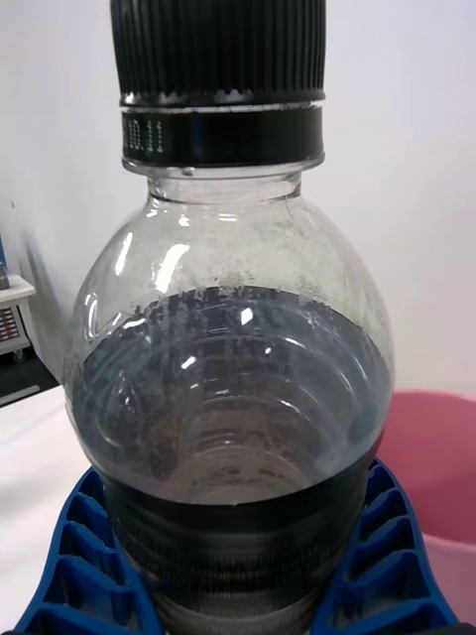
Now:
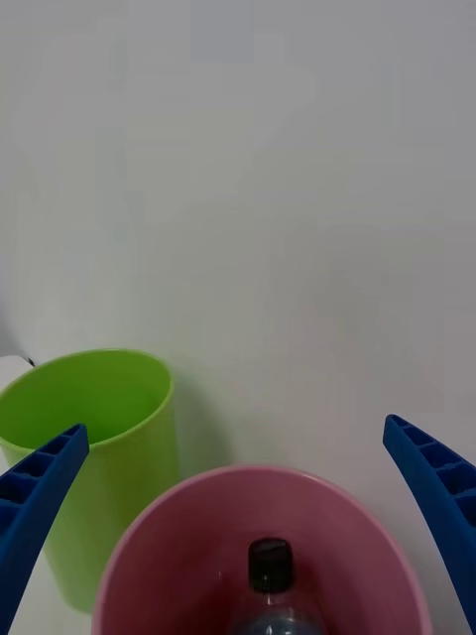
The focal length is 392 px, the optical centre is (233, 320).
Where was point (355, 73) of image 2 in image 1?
out of view
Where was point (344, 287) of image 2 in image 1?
out of view
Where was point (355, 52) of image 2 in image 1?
out of view
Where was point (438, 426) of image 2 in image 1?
out of view
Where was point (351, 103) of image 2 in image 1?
out of view
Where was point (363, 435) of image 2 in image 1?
out of view
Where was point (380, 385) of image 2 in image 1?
out of view
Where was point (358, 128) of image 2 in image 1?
out of view
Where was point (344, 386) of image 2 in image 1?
out of view
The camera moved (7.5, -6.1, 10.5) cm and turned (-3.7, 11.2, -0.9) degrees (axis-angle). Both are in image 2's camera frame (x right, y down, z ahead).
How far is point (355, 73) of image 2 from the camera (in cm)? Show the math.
Match in image 1: out of view, so can't triangulate
Depth by eye ~ 21.9 cm
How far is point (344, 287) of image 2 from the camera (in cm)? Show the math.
Match in image 1: out of view, so can't triangulate
Depth by eye ~ 26.9 cm
